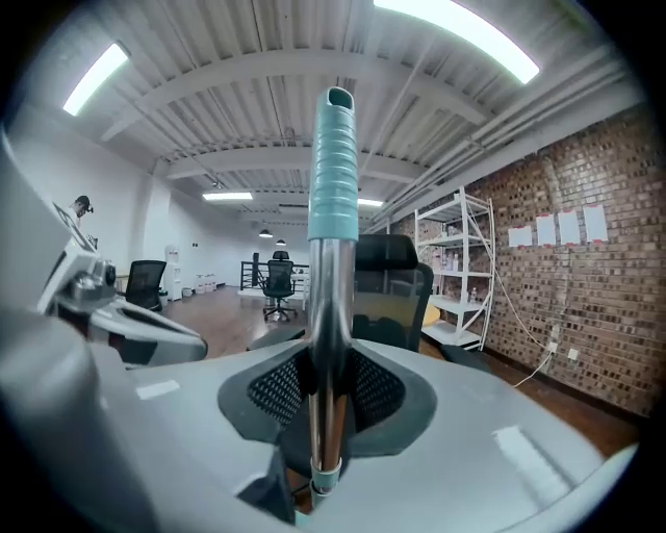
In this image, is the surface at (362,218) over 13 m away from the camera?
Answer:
No
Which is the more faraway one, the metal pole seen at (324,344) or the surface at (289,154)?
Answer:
That would be the surface at (289,154).
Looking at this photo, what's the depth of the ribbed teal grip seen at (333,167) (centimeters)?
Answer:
6.9 cm or so.
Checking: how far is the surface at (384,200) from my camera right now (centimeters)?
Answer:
It's 432.1 cm away.
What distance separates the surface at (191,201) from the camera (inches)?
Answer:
Depth: 128.3 in.
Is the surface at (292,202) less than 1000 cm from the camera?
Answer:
Yes
